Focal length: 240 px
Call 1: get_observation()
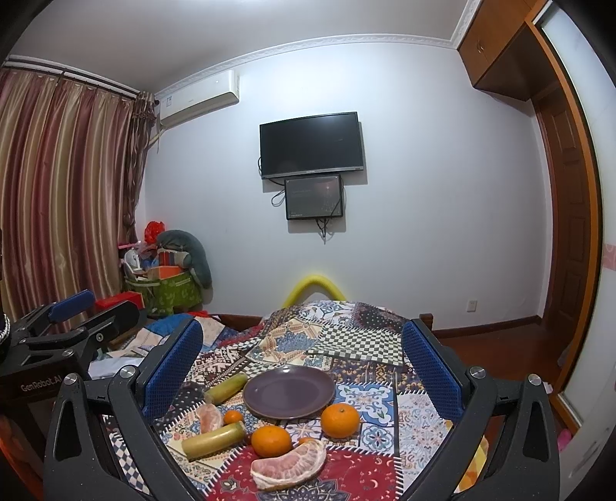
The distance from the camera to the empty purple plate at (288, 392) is 0.45 m.
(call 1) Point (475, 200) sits 1.36 m from the camera.
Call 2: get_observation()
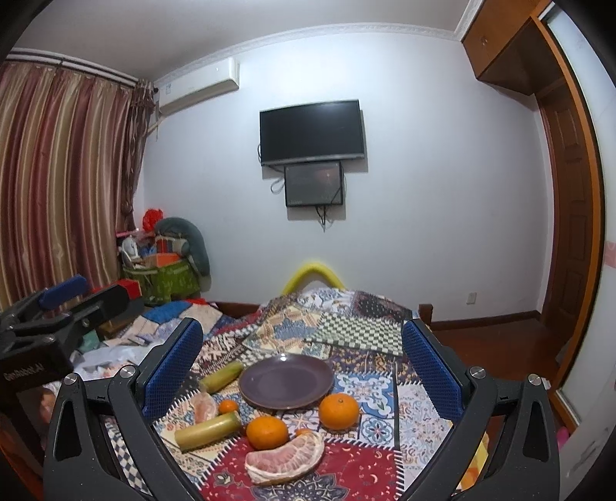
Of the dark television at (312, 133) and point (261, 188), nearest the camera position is the dark television at (312, 133).
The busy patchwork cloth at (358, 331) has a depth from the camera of 0.66 m.
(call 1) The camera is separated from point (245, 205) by 1.76 m.
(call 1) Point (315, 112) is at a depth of 1.53 m.
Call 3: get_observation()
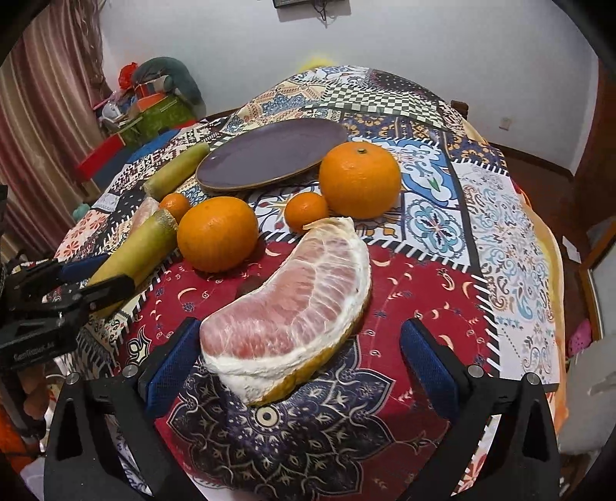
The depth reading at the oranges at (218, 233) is 0.15 m.
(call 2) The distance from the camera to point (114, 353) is 0.66 m.
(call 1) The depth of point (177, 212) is 1.91 m.
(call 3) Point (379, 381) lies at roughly 0.10 m from the camera.
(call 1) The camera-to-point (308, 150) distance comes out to 1.52 m.
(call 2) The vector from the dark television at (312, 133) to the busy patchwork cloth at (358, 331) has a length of 1.31 m.
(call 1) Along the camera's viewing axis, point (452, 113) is 1.28 m out.
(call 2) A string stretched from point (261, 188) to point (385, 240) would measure 0.95 m.
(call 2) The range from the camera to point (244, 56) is 1.49 m.
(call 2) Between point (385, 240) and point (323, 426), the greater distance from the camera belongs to point (385, 240).
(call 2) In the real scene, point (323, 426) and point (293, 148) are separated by 1.56 m, point to point.
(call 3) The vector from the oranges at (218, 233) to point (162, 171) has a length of 0.20 m.
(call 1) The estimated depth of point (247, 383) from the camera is 0.47 m.
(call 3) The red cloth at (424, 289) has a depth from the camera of 0.13 m.
